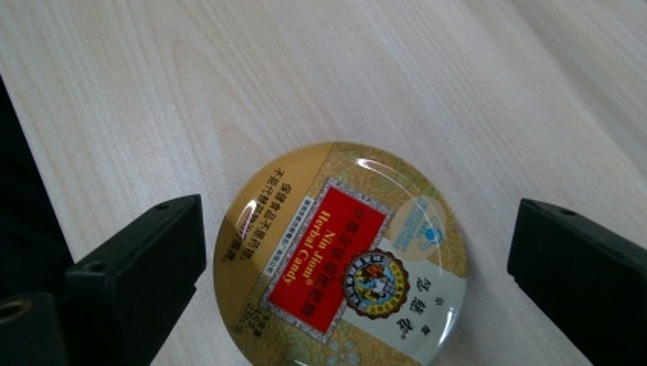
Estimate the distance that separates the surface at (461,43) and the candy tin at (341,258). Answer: 9.8 cm
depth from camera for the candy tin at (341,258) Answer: 9.2 cm
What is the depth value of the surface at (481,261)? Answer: 11.3 cm
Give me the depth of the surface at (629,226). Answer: 11.4 cm
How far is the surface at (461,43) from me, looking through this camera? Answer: 12.9 cm
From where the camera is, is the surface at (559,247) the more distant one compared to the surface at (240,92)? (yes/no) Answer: no
